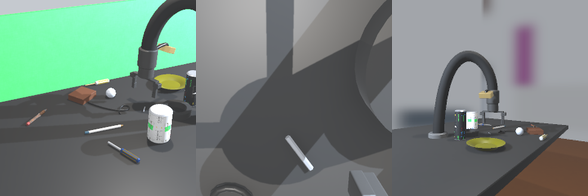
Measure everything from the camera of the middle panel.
How should I move — left/right, up/down — so the gripper aims at the roll of tape? In inches, please. Number only. Positive means right and up.
+2.8, +2.5
side-to-side offset of the driver bit from fingertips
In inches, please. Number only. Positive means right.
+1.0
How far forward until the jaws are level with the driver bit? In inches, please. Number only.
2.2
What's the along-axis gap between the gripper tips and the roll of tape? In inches, please. Number only.
1.2
